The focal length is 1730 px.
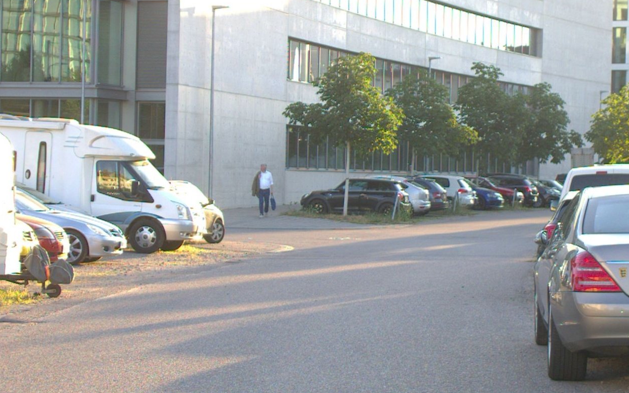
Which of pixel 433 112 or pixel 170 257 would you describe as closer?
pixel 170 257

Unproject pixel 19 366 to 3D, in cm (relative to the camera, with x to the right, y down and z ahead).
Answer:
(-246, 141, 1438)

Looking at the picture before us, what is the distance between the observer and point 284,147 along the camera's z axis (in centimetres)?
6700

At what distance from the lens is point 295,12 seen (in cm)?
6786

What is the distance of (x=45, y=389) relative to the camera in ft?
41.9

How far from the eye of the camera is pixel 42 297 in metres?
22.1

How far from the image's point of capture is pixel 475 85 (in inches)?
3049

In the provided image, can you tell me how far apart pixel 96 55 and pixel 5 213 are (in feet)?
117

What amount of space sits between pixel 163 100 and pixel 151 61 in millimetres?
1406

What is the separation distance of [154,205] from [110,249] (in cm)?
490

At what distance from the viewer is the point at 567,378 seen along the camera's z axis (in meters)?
13.1

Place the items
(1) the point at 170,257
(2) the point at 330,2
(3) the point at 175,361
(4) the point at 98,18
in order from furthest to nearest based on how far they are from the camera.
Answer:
(2) the point at 330,2, (4) the point at 98,18, (1) the point at 170,257, (3) the point at 175,361

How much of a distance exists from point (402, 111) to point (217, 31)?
23.5 feet

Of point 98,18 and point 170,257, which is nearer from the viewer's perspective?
point 170,257

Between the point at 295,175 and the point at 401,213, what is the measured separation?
11.0m

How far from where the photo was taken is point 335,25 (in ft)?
238

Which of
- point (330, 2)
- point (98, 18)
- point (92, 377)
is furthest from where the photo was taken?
point (330, 2)

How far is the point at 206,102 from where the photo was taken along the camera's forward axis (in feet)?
192

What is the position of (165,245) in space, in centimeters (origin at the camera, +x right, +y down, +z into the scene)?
(-308, 100, 3565)

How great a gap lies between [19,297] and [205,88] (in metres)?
36.9

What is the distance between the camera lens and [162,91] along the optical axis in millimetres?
60460

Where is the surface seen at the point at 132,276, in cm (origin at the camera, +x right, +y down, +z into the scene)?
(-290, 127, 2753)
